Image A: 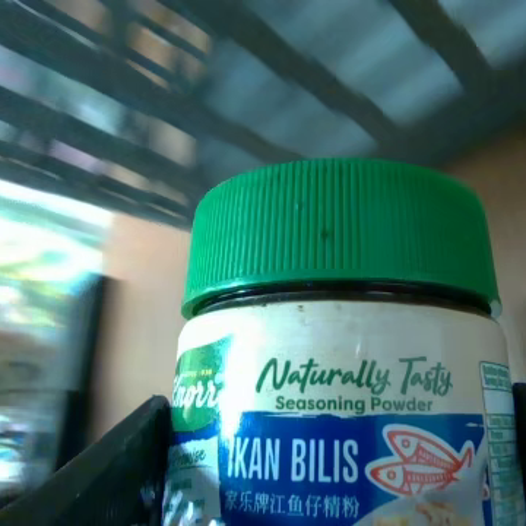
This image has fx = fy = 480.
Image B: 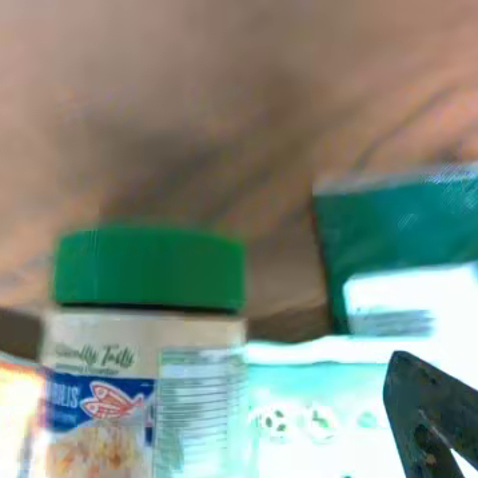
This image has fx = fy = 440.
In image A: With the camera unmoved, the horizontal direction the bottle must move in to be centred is left.
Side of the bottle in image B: left.
